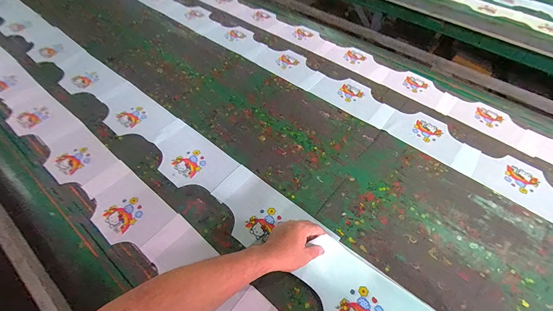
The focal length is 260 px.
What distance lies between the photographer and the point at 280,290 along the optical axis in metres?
0.524

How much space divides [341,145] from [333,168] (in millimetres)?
87

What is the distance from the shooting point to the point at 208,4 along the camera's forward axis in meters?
1.154

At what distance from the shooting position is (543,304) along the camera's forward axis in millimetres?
521

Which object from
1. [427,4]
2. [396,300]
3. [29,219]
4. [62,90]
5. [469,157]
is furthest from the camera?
[427,4]

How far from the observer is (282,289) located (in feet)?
1.725

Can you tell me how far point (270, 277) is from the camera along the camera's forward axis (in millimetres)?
534

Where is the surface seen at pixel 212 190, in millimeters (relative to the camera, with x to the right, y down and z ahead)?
(-160, 88, 649)

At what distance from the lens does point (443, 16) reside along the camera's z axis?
1316mm

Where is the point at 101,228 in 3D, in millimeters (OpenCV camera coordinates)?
(-395, 166, 589)

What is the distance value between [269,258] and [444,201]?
0.473 meters

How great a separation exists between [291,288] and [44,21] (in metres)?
1.280

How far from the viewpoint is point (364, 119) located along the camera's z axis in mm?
804

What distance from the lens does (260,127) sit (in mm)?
775

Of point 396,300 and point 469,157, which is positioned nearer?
point 396,300

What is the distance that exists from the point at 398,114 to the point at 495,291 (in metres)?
0.502

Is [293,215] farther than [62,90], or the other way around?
[62,90]

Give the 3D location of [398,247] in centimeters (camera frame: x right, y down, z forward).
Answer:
(27.4, 20.5, 58.4)

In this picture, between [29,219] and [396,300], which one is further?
[29,219]

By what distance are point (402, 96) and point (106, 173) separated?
2.992 feet

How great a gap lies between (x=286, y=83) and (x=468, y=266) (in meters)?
0.704

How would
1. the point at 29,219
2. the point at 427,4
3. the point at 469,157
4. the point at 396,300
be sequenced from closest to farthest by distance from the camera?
1. the point at 396,300
2. the point at 29,219
3. the point at 469,157
4. the point at 427,4

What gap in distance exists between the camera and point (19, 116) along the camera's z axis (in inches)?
28.99
